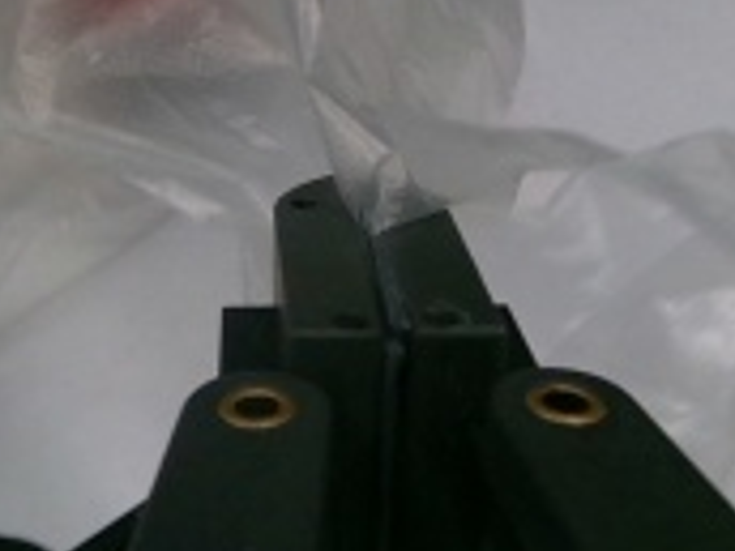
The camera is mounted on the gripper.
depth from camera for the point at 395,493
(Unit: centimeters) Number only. 8.6
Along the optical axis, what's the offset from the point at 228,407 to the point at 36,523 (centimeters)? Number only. 15.2
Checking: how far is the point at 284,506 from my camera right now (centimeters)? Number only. 6.4
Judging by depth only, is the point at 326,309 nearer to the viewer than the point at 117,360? yes
